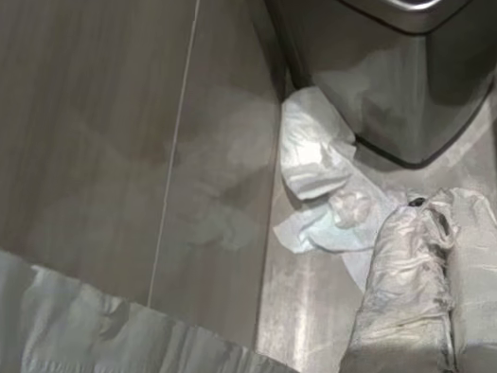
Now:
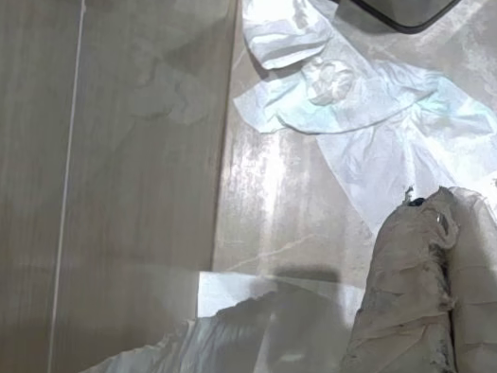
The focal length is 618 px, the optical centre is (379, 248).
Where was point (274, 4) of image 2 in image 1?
[305, 152]
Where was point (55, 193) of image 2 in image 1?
[150, 265]
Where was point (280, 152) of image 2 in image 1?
[311, 269]
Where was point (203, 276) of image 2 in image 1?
out of view
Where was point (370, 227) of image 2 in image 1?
hidden
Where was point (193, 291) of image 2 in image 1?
out of view
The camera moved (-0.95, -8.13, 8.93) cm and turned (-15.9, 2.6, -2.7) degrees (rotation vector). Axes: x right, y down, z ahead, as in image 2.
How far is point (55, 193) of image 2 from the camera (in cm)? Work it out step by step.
Match in image 1: (150, 265)
Lens distortion: small
Corrected for the turn = (150, 265) rotated by (15.9, -2.6, 2.7) degrees = (112, 77)
Disparity in y = 77 - 193 = -116 px
Pixels from centre = 77 - 248 = -171 px
Depth = (focal length · move down - pixels from centre · move ahead) / disparity = (618 · (-8.13) - (-171) · 8.93) / (-116) = (-5024.34 - (-1527.03)) / (-116) = -3497.31 / (-116) = 30.1 cm
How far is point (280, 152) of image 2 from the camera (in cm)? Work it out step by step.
Match in image 1: (311, 269)
Lens distortion: small
Corrected for the turn = (311, 269) rotated by (15.9, -2.6, 2.7) degrees = (283, 90)
Disparity in y = 90 - 152 = -62 px
Pixels from centre = 90 - 248 = -158 px
Depth = (focal length · move down - pixels from centre · move ahead) / disparity = (618 · (-8.13) - (-158) · 8.93) / (-62) = (-5024.34 - (-1410.94)) / (-62) = -3613.4 / (-62) = 58.3 cm
